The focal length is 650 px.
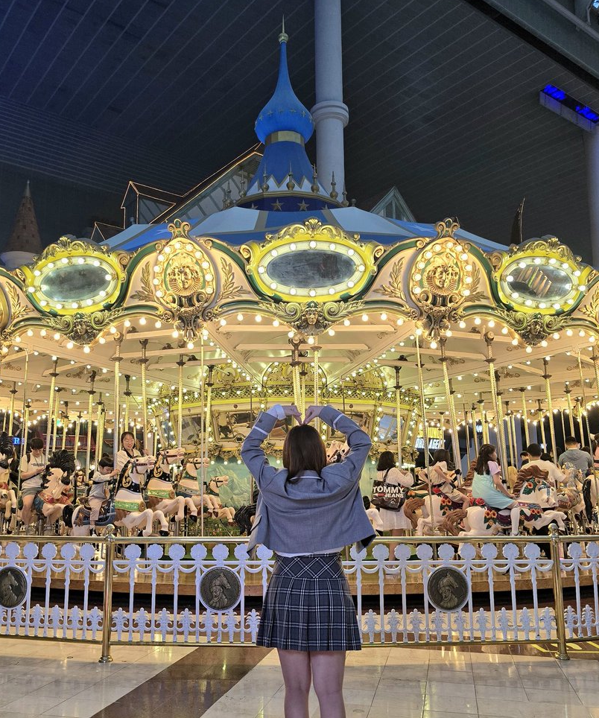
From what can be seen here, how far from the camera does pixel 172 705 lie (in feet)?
12.3

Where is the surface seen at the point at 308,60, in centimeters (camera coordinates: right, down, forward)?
(25, -938, 2091)

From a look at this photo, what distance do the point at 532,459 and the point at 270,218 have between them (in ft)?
15.7

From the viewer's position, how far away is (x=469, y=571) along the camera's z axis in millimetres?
4910

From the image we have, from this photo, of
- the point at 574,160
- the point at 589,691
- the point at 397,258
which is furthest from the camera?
the point at 574,160

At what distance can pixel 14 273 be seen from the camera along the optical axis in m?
7.70

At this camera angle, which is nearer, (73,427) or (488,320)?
(488,320)

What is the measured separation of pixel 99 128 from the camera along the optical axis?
78.5 ft

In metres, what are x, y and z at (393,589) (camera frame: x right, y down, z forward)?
(0.91, 2.24, 6.32)

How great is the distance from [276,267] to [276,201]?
3.58 m

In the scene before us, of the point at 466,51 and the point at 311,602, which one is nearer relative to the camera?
the point at 311,602

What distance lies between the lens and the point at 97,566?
5.06m

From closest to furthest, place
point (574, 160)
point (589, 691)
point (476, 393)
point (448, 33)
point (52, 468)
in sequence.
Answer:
point (589, 691) < point (52, 468) < point (476, 393) < point (448, 33) < point (574, 160)

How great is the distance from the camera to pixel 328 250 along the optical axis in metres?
7.41

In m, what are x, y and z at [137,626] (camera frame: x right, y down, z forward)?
(-1.35, 2.22, 5.32)

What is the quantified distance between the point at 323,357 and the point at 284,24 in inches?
493

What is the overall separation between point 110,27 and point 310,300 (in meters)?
15.7

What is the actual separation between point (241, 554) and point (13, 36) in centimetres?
1991

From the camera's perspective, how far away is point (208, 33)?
1944 centimetres

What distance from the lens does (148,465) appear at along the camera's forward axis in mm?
7807

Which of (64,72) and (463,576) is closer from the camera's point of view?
(463,576)

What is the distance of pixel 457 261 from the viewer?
24.9 ft

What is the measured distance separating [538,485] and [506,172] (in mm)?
20846
